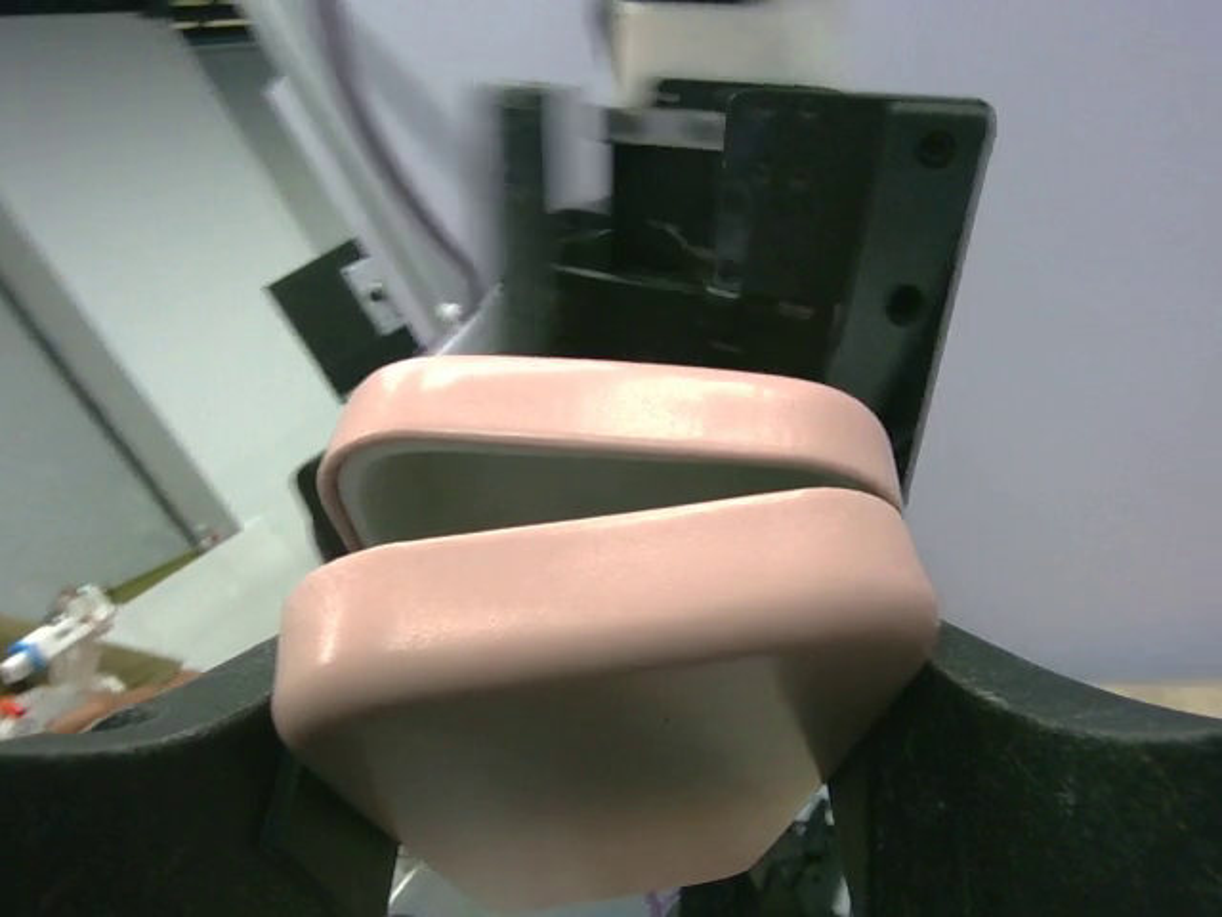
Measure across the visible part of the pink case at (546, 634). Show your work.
True span: about 6.3 cm
Opposite edges: (286, 619), (926, 656)
Span in pixels = sqrt((926 - 286)^2 + (656 - 619)^2) = 641 px
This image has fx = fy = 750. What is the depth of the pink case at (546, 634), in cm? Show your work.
Distance from the camera = focal length * true span / span in pixels = 750 * 6.3 / 641 = 7.4 cm
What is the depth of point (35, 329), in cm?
208.2
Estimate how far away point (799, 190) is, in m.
0.171
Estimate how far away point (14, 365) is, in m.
2.029
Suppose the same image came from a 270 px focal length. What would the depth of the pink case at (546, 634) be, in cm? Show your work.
Distance from the camera = focal length * true span / span in pixels = 270 * 6.3 / 641 = 2.7 cm
